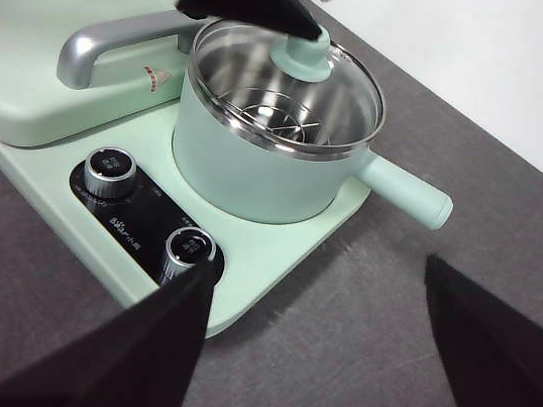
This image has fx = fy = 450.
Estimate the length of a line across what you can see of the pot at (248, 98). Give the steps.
Real span ≈ 14.4 cm
Edges: (307, 217), (328, 37)
Span in pixels = √((328 - 307)² + (217 - 37)²) = 181 px
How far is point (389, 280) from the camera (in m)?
0.44
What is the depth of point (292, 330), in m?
0.37
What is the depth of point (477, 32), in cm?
68.0
